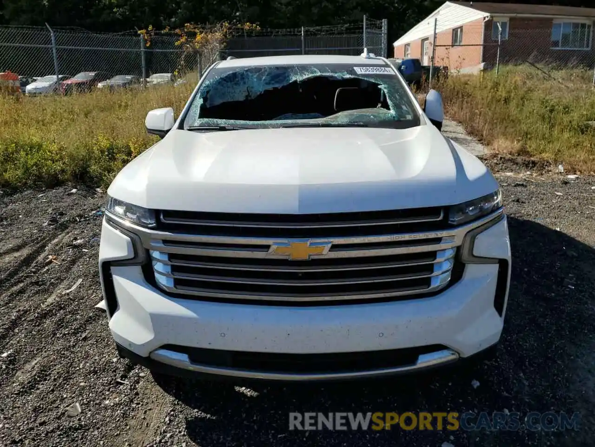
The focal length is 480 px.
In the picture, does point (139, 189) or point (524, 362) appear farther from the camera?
point (524, 362)

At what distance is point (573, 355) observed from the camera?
9.38 ft

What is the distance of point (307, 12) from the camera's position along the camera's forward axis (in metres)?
34.2

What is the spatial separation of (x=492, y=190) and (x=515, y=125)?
7.59m

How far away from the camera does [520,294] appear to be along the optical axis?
11.5ft

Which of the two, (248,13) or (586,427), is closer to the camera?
(586,427)

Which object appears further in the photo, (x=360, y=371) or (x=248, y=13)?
(x=248, y=13)

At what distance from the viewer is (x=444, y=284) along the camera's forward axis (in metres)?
2.07

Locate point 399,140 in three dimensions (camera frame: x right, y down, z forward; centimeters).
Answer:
(58, -47, 273)

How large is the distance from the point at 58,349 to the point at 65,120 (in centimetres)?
701

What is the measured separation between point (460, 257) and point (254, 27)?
21453 mm

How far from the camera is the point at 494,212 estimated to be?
86.7 inches

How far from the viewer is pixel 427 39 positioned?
1217 inches

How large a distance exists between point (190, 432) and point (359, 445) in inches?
31.8

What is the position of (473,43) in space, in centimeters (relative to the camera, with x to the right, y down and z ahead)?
(968, -986, 2611)

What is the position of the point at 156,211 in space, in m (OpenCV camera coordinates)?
(-0.61, -0.05, 2.07)

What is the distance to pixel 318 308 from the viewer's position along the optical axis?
2006 mm

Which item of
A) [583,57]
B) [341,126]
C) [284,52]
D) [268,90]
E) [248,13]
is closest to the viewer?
[341,126]

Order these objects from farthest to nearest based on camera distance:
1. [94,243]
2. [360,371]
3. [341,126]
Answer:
[94,243] → [341,126] → [360,371]

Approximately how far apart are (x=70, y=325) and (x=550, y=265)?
12.3 feet

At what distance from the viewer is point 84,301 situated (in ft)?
11.4

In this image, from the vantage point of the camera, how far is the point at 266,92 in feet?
12.3

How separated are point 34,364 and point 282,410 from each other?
1515mm
